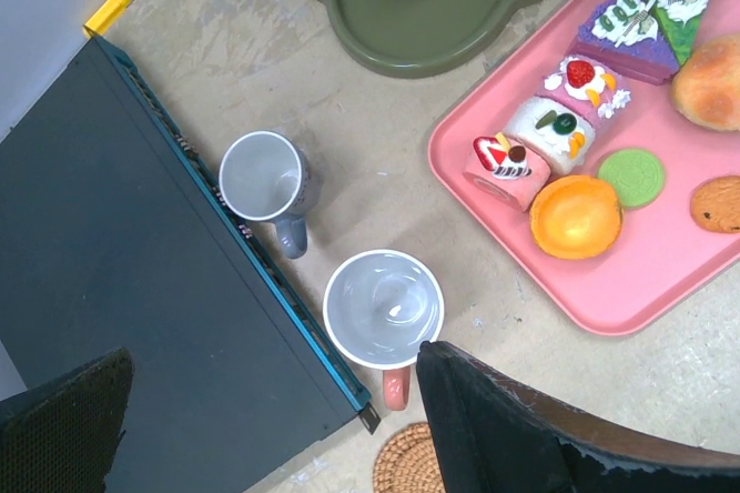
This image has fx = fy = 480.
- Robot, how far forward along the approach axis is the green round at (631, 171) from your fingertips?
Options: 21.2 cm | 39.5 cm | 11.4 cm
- 21.2 cm
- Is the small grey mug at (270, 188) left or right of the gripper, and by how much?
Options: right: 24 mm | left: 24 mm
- left: 24 mm
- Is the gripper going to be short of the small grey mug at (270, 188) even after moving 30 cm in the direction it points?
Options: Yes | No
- No
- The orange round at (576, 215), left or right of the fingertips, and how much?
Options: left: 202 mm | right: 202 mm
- right: 202 mm
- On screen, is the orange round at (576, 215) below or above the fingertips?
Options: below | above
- above
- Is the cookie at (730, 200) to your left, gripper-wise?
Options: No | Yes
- No
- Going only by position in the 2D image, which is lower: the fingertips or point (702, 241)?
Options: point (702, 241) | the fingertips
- the fingertips
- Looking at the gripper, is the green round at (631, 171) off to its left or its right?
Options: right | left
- right
